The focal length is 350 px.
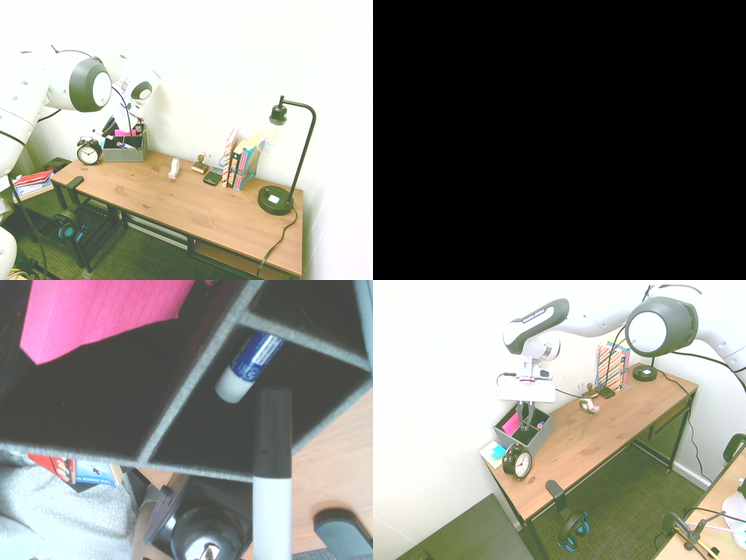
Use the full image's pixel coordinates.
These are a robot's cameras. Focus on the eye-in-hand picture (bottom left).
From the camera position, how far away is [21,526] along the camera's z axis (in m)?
1.072

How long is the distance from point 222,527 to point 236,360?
4.00 inches

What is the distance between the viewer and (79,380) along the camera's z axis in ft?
0.604

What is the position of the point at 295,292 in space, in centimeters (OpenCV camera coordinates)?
(4.1, -4.8, 13.3)

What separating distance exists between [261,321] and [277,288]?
0.058ft

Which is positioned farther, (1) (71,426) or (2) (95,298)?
(1) (71,426)

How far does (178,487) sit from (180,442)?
0.053 meters

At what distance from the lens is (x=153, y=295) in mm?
183

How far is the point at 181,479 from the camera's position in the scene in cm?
23.7

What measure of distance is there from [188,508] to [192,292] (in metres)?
0.130

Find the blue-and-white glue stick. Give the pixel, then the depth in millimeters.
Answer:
(250, 367), 218 millimeters

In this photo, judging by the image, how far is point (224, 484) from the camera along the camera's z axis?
22.1 centimetres

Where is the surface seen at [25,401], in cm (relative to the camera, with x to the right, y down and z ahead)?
(-7.3, -0.9, 16.3)

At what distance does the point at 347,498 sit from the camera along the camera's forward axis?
316 millimetres

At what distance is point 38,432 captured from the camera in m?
0.156

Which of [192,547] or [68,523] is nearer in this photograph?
[192,547]

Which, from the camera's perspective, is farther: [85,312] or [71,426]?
[71,426]

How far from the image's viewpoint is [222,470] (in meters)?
0.193
